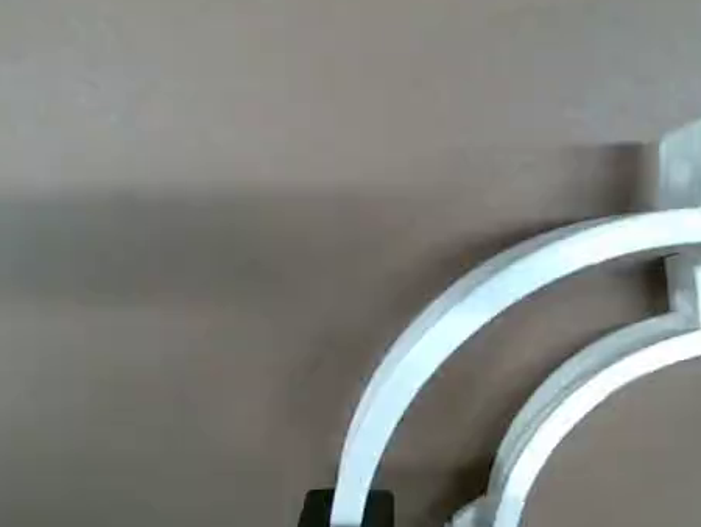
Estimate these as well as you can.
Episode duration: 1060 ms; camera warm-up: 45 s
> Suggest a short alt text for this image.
Curved white bands over a brownish-grey surface
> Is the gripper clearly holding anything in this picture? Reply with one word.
No
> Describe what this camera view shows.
Two curved white bands, one inside the other, come in from the right and bottom of the view against a plain brownish-grey surface. A small black piece sits behind the outer band at the bottom edge, and soft shadows fall across the surface.
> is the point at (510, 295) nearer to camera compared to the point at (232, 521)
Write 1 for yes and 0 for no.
1
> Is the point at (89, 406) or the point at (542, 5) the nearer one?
The point at (542, 5)
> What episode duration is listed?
The listed episode duration is 1060 ms.
